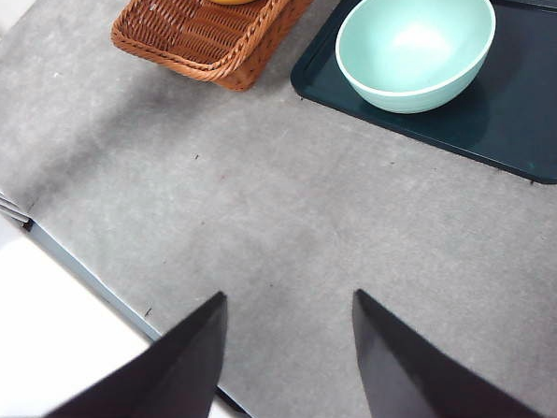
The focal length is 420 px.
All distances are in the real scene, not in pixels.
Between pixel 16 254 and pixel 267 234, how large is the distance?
29.3 centimetres

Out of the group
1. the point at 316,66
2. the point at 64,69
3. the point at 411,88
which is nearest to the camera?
the point at 411,88

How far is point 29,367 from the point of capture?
398 mm

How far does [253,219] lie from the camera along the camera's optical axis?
379mm

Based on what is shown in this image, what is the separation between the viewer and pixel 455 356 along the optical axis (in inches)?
11.03

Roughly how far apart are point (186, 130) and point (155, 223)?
4.27 inches

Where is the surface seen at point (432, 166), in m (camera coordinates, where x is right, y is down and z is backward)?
(0.125, -0.034, -0.340)

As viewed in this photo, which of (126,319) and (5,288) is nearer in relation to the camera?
(126,319)

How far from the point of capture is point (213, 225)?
1.286 ft

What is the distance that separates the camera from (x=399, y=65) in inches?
14.98

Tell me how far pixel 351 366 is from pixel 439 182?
0.156 metres

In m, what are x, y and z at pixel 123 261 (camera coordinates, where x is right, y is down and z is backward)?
(-0.149, 0.050, -0.412)

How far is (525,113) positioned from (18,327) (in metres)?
0.497

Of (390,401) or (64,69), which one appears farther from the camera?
(64,69)

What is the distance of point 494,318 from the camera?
28.1cm

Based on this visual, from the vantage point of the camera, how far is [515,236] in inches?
11.66

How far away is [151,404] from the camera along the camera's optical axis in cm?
7.3
